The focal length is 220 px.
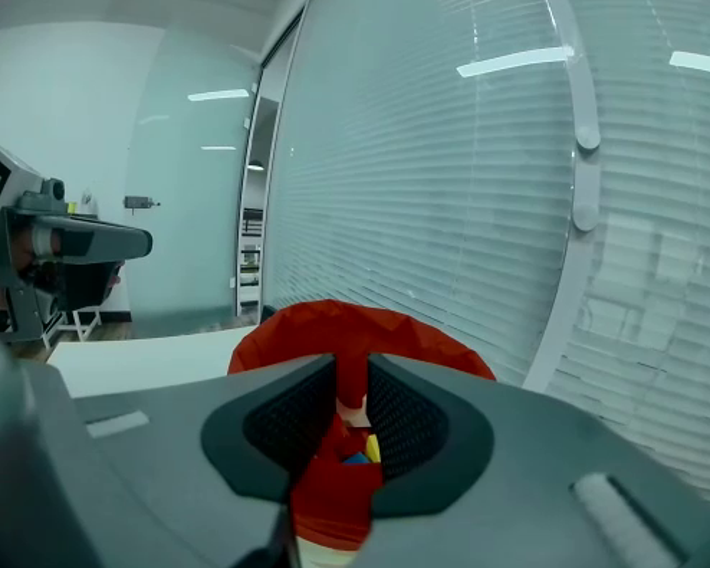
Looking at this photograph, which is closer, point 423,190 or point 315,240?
point 423,190

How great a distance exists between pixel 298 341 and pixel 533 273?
295mm

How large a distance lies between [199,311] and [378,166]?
6.479 ft

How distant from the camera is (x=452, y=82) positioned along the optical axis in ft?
0.85

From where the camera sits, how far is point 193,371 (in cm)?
32.1

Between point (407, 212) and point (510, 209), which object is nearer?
point (510, 209)

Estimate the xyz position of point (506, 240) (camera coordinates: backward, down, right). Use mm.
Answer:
(-259, -53, 210)

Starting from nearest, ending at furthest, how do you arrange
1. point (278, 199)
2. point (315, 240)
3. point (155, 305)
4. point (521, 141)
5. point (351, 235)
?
point (521, 141) < point (351, 235) < point (315, 240) < point (278, 199) < point (155, 305)

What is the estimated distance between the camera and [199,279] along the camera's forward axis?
160.8 cm

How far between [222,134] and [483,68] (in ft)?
6.11

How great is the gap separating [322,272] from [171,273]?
157.7 cm

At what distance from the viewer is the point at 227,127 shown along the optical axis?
129.7 cm

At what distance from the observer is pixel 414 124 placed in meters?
0.34

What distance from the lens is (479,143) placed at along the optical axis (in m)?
0.26

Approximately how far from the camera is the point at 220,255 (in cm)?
166.9

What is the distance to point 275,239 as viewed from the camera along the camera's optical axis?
0.91 meters

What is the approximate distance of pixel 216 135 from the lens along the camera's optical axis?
1272 millimetres

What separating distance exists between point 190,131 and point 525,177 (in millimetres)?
1985

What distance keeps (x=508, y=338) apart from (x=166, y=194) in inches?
78.36

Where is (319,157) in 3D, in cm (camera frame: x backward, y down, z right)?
(-58.7, -38.5, -11.0)

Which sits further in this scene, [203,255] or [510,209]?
[203,255]

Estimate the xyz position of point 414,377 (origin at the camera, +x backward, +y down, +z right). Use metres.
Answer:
(-0.087, 0.039, 0.024)

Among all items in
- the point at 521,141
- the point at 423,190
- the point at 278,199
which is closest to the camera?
the point at 521,141
